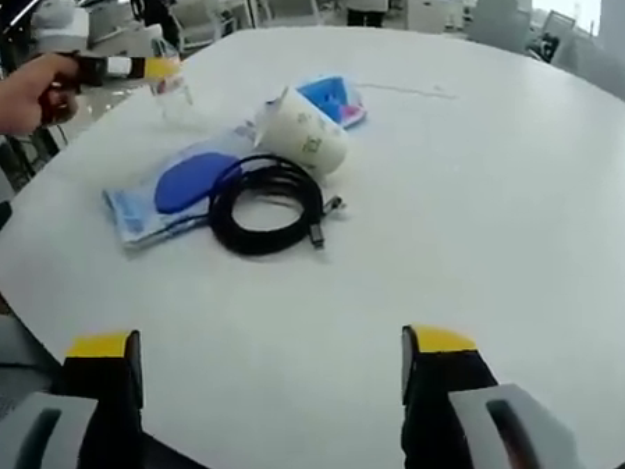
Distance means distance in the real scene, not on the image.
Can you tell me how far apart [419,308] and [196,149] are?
0.312 m

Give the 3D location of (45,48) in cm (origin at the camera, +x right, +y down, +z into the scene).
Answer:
(-27.4, -19.4, 16.3)

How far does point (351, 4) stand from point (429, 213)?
267.2cm

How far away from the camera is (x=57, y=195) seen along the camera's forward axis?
330 mm

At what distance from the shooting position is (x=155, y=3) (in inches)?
86.53

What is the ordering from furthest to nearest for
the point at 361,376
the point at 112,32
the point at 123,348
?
the point at 112,32, the point at 361,376, the point at 123,348

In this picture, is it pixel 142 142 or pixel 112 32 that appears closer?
pixel 142 142

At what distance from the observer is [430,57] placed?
2.009 ft

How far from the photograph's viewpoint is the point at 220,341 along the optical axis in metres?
0.201

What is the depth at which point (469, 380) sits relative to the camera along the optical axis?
7.6cm

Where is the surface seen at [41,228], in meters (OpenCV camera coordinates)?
(-0.376, 0.002, 0.284)

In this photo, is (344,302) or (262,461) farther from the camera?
(344,302)

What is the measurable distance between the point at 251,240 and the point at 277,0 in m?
2.471

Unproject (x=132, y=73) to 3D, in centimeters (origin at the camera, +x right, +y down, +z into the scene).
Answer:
(-20.4, -18.7, 25.7)

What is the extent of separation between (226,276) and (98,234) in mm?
178

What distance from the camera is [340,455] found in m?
0.147

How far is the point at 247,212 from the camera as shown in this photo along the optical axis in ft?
0.943

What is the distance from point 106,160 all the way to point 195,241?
27.7 centimetres

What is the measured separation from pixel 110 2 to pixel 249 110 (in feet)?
17.742

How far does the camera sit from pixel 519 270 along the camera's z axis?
222 mm

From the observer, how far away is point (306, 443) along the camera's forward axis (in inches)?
6.03

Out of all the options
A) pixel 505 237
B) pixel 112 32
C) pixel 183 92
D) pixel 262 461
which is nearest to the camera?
pixel 262 461

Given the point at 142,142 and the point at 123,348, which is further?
the point at 142,142
